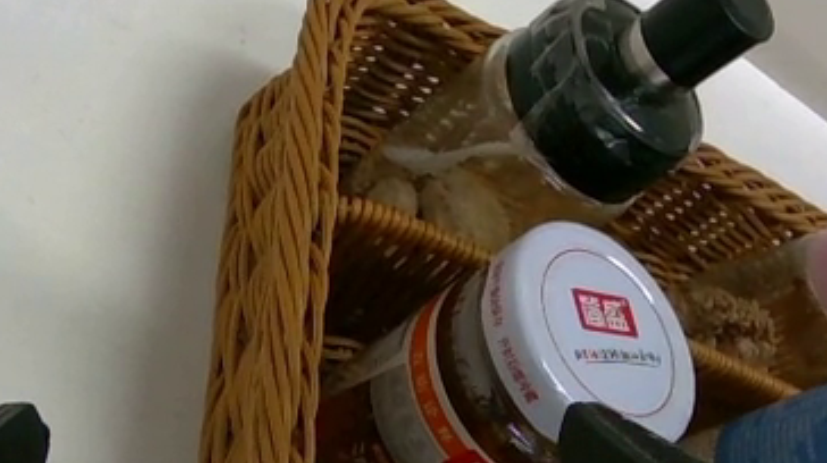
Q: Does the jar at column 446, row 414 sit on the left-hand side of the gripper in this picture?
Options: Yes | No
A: No
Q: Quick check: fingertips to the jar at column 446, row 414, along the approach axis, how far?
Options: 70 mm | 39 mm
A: 39 mm
